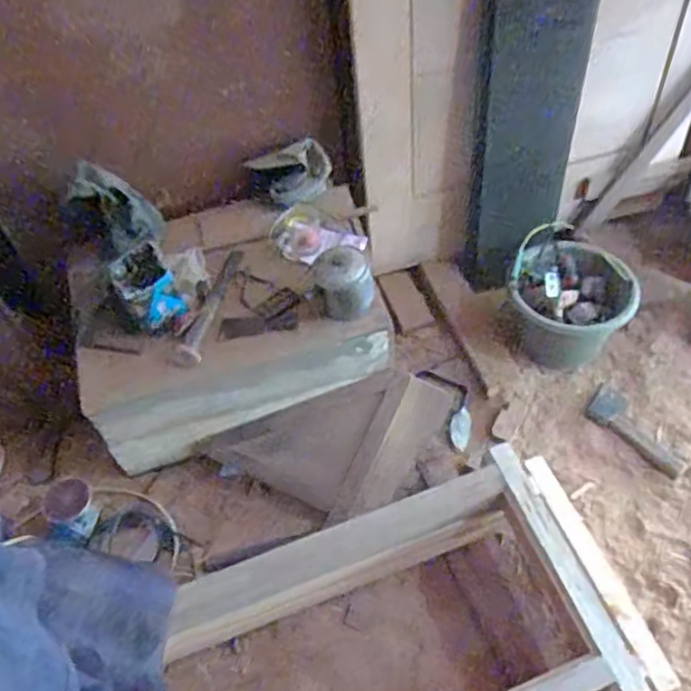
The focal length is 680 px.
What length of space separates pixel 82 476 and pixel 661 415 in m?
1.380

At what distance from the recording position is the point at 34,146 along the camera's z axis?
4.259 ft

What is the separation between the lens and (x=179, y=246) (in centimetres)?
152.0

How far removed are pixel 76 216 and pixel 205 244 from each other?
0.904 ft

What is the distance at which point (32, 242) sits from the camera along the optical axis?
137.7 cm

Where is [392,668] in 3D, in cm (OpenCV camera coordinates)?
(9.4, 64.9, 132.8)

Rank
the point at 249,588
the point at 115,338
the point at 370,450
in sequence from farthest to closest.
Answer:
the point at 370,450
the point at 115,338
the point at 249,588

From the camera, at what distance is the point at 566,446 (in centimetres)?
160.3

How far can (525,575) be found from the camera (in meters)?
1.383

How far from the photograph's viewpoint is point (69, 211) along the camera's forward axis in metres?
1.343

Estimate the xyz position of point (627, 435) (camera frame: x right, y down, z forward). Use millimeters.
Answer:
(681, 217, 1620)

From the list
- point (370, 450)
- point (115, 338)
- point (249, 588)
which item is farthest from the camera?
point (370, 450)

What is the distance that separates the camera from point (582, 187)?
2004 mm

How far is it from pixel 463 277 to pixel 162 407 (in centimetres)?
88.5

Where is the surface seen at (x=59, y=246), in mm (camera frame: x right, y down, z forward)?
(-555, -189, 1366)

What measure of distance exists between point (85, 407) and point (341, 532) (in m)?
0.619

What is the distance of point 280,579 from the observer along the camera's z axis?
4.165ft

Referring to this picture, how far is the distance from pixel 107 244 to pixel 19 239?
18.0 cm

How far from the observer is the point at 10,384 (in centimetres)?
147.9

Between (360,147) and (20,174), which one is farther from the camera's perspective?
(360,147)

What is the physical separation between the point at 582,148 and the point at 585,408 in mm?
750

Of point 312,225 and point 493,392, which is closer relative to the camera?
point 312,225

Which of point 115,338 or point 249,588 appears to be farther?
point 115,338
